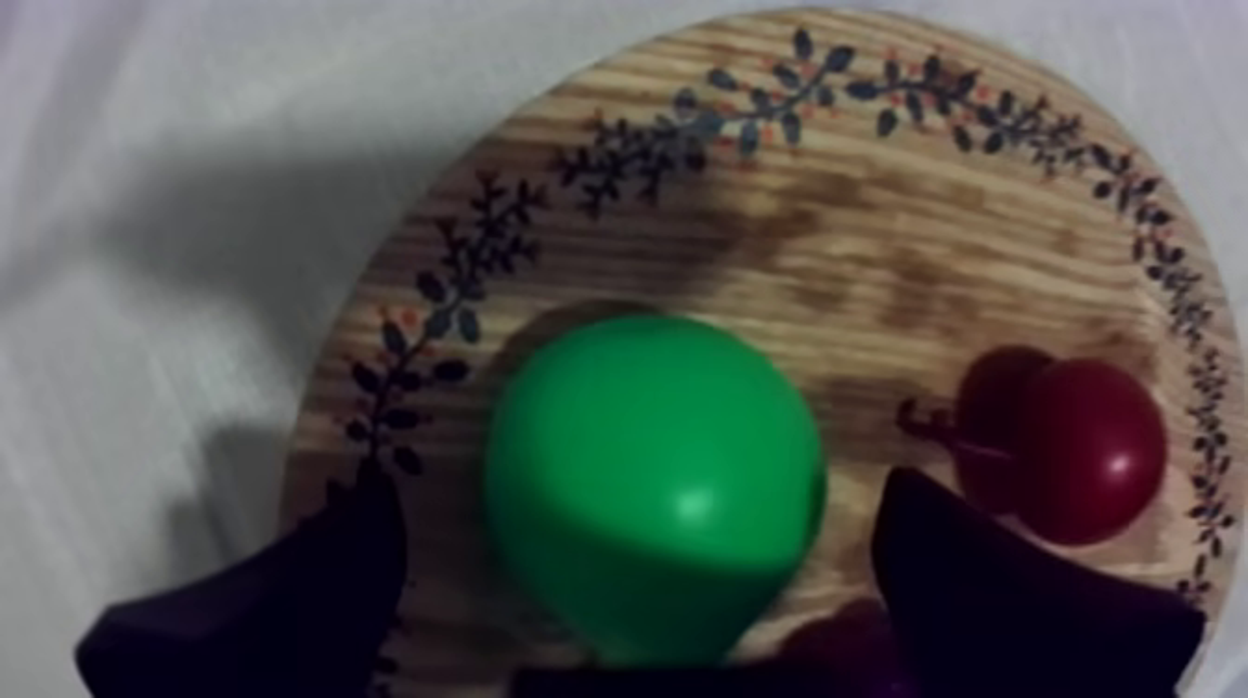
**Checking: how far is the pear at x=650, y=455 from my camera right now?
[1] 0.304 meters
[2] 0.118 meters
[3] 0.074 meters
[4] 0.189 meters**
2

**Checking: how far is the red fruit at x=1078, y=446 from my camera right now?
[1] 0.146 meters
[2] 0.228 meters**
1

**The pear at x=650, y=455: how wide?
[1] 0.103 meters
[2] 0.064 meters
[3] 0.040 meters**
2

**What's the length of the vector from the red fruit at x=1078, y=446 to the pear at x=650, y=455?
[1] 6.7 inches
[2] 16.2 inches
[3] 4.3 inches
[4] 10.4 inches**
3

